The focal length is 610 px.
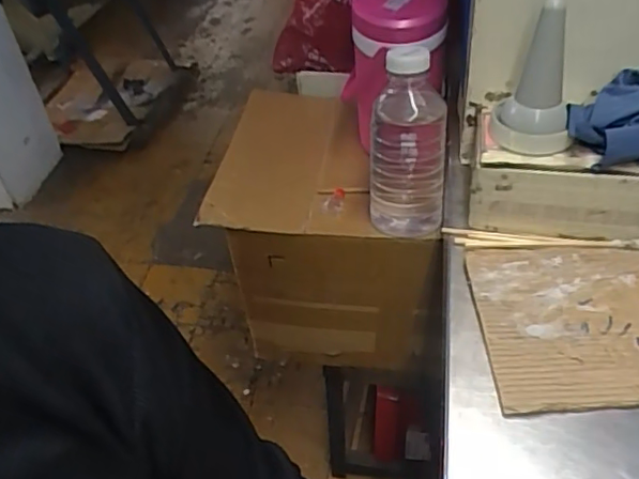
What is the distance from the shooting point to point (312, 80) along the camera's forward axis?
1063mm

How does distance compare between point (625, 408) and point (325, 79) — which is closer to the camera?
point (625, 408)

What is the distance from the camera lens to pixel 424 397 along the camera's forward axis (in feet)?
3.470

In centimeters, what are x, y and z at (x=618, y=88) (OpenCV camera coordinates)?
(29.2, -14.8, 60.0)

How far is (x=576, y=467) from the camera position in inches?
17.60

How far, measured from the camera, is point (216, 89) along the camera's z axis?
2.675 meters

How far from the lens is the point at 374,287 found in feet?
2.768

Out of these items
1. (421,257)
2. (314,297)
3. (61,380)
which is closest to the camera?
(61,380)

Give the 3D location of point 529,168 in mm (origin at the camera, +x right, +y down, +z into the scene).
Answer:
(204, -69, 595)

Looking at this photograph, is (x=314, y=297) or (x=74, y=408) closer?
(x=74, y=408)

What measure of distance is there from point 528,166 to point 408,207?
173mm

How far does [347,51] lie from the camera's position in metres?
0.961

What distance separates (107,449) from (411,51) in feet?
1.831

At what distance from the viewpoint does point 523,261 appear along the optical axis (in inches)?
23.56

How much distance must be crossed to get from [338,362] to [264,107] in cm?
43.7

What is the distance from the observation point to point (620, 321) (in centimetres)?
53.7

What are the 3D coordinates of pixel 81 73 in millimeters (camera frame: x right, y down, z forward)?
(-1048, -734, 2706)

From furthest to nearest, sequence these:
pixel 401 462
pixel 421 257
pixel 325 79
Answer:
pixel 401 462 > pixel 325 79 > pixel 421 257

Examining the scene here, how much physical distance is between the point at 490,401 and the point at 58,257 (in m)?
0.379

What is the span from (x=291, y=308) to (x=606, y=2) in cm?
55.7

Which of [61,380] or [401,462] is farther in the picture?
[401,462]

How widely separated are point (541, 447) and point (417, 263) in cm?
36.1

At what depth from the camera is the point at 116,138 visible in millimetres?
2319
